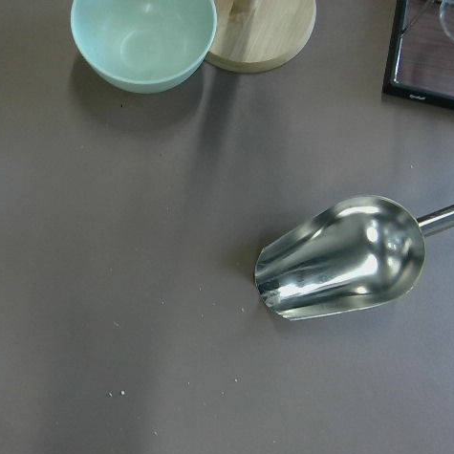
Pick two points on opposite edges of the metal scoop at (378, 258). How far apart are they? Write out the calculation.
True size ≈ 9.5 cm
Opposite edges: (367, 195), (387, 301)
Size in the image = √((387 − 367)² + (301 − 195)²) = 108 px
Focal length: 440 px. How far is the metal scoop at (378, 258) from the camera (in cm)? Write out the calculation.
Distance = focal length × true size ÷ size in the image = 440 × 9.5 ÷ 108 = 38.7 cm
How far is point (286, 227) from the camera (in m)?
0.433
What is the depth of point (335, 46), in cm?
47.5
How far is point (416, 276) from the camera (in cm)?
38.7
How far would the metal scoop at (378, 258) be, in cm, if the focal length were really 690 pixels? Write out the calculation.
Distance = focal length × true size ÷ size in the image = 690 × 9.5 ÷ 108 = 60.7 cm
